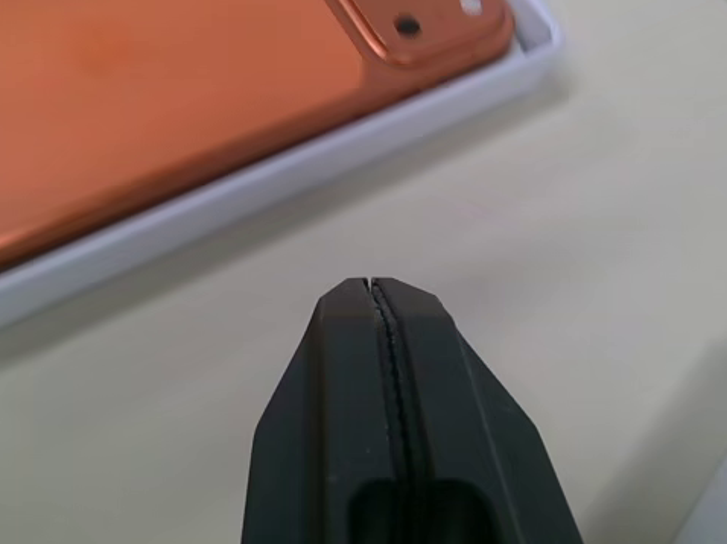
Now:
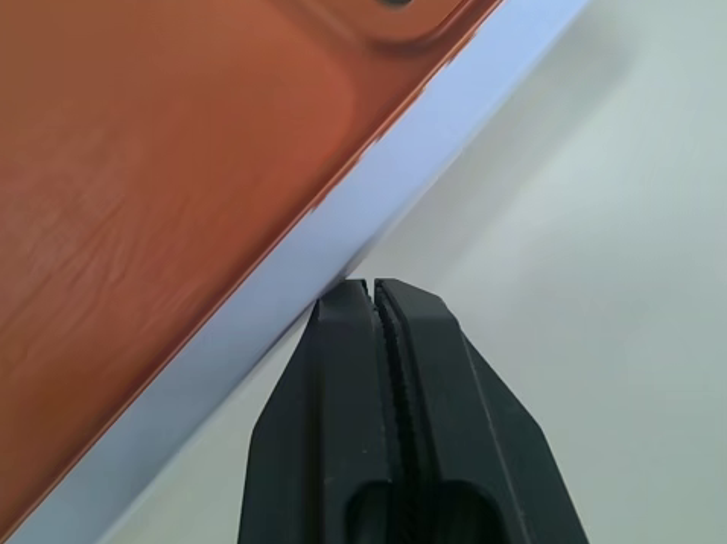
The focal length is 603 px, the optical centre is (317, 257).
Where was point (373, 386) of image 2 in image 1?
on the gripper
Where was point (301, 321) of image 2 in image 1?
moved
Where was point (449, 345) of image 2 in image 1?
on the gripper
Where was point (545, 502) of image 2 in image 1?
on the gripper
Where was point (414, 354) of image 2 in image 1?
on the gripper
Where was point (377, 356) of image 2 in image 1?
on the gripper
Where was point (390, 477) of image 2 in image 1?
on the gripper
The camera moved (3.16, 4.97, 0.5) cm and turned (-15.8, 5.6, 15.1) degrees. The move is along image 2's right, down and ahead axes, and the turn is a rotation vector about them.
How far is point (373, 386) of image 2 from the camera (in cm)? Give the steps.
In image 1: it moves with the camera, so can't triangulate
Depth ~ 6.8 cm
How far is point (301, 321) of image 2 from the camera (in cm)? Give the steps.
In image 1: it moved, so can't triangulate
Depth ~ 8.8 cm
